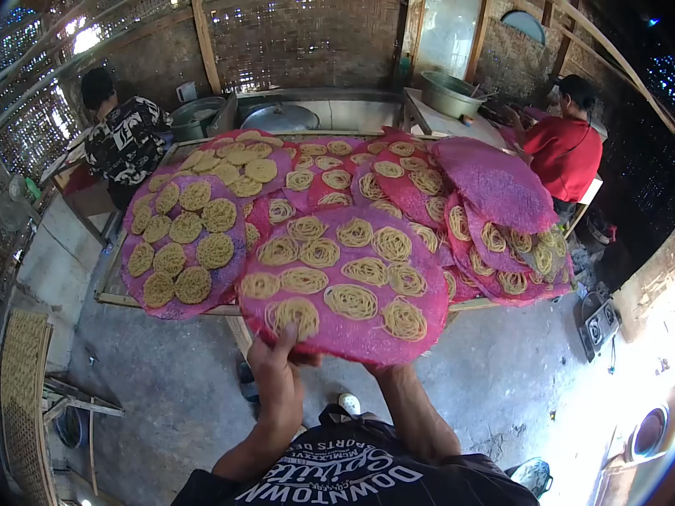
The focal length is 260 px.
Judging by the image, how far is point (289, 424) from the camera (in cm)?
27.0

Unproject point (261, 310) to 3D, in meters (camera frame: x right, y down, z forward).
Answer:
(-0.105, 0.081, 0.343)

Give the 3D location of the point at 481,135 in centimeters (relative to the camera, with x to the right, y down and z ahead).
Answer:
(76.6, -60.9, 110.3)

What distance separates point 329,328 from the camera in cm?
32.5

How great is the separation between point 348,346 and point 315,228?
0.27 m

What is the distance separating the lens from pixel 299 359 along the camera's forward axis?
318mm

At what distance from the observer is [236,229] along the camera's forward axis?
0.51 meters

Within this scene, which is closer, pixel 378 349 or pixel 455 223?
pixel 378 349

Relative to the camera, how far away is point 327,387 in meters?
1.22

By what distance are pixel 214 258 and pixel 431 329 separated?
40.7 cm

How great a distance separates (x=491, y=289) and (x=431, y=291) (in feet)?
0.57

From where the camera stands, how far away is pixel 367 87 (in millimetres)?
1400

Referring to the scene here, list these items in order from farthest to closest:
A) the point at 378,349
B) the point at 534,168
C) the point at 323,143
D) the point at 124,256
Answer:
the point at 534,168 > the point at 323,143 > the point at 124,256 > the point at 378,349

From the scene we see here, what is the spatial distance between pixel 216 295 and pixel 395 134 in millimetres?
673

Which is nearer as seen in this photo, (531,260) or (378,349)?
(378,349)

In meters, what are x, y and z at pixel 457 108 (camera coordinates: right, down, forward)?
(0.624, -0.730, 1.072)

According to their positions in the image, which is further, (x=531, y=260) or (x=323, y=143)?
(x=323, y=143)

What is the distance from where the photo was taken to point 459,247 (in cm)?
50.5

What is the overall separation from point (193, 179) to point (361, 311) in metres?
0.47

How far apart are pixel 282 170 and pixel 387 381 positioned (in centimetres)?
51.3

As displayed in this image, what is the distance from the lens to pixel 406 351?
1.039ft

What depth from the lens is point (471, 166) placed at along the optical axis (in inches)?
21.33

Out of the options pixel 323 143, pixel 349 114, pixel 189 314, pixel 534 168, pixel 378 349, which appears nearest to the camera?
pixel 378 349
